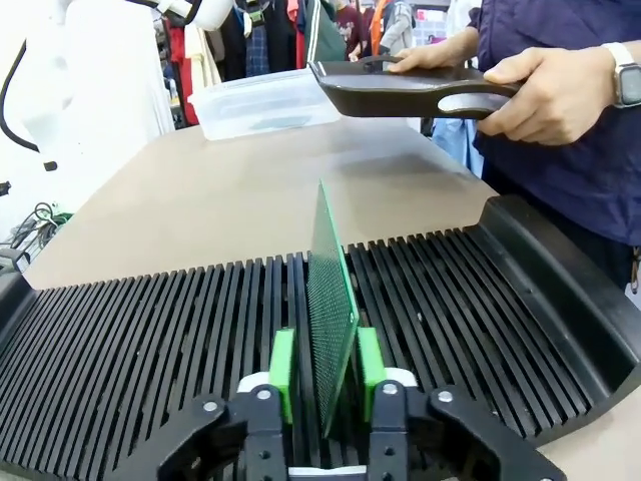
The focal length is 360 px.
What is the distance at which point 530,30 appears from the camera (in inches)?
13.12

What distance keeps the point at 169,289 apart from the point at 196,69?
70.48 inches

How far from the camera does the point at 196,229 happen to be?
0.37m

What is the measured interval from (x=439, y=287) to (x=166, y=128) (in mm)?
2152

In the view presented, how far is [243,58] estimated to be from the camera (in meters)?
1.70

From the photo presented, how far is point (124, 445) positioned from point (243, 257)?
0.647 ft

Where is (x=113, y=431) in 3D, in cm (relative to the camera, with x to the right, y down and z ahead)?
(-10.9, 9.6, 15.0)

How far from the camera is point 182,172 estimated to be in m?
0.56

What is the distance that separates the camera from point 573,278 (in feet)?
0.58

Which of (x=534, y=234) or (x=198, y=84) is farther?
(x=198, y=84)

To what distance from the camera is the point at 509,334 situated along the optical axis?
0.18 meters

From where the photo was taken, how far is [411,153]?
1.660 ft

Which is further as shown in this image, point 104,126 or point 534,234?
point 104,126

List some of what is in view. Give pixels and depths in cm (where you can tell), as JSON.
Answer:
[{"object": "long black rack", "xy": [149, 341], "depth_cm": 20.7}, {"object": "tray", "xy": [402, 84]}, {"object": "green PCB", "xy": [328, 301]}]

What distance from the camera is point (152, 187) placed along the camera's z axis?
52.6 centimetres

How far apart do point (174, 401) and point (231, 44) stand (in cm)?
193.8

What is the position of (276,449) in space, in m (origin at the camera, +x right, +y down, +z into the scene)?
(-0.012, 0.055, 0.088)

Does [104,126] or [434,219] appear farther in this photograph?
[104,126]
